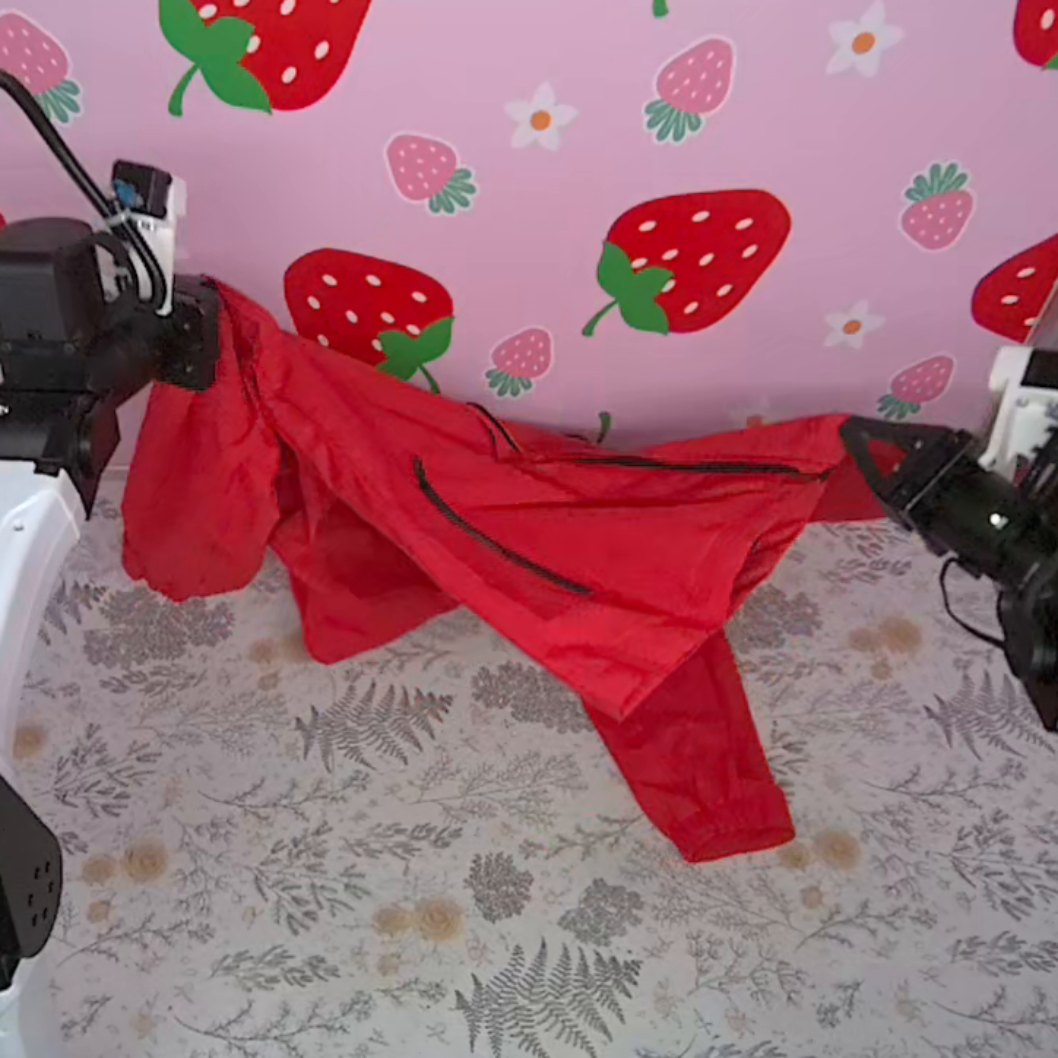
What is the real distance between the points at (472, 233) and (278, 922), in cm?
66.3
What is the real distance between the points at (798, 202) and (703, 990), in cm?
72.6
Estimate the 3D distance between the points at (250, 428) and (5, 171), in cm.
40.8
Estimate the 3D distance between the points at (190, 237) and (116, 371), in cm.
42.1
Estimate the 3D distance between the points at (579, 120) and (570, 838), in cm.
64.2
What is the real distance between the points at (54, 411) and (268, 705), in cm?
49.5
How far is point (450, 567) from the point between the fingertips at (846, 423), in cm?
31.9
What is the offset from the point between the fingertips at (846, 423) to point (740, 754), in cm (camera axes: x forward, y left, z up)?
18.4, 2.2, -27.3
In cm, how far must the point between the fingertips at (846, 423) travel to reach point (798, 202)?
35.3
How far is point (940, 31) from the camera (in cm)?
90.1
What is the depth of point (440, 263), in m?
1.066
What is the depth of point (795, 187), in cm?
101.8
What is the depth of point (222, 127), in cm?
94.0
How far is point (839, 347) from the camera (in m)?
1.150
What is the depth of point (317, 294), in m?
1.101
